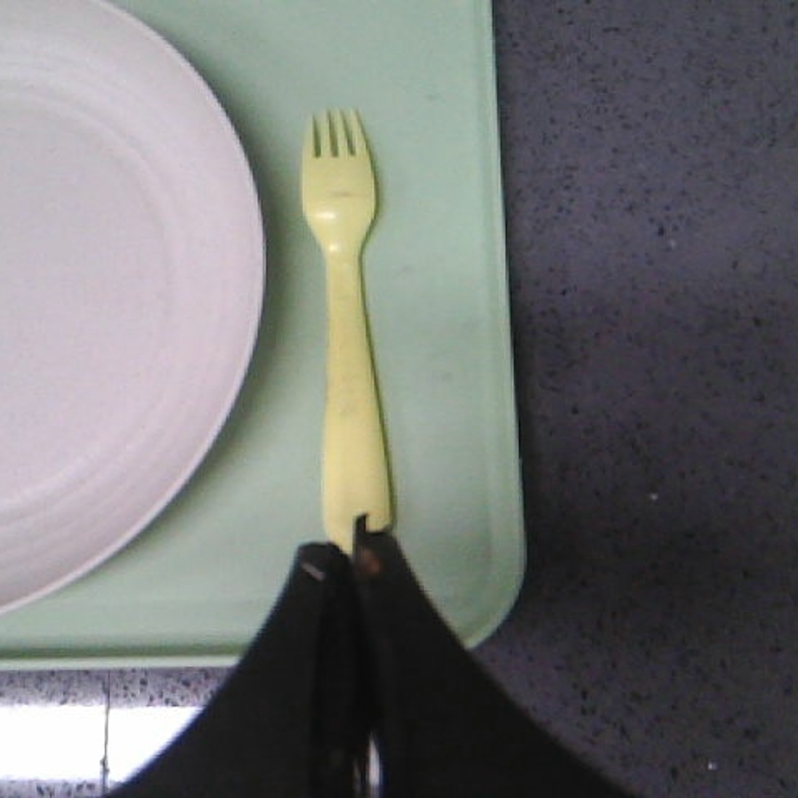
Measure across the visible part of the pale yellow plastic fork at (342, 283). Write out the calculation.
Actual span ≈ 15.1 cm
Edges: (334, 110), (355, 525)
Span in pixels = √((355 - 334)² + (525 - 110)²) = 416 px
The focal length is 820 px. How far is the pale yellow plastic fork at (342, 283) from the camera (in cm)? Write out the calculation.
Distance = focal length · actual span / span in pixels = 820 · 15.1 / 416 = 29.8 cm
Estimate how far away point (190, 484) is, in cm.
27.7
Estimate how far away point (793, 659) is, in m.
0.25
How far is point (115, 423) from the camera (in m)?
0.28
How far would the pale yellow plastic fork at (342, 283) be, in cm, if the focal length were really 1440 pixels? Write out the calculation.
Distance = focal length · actual span / span in pixels = 1440 · 15.1 / 416 = 52.3 cm
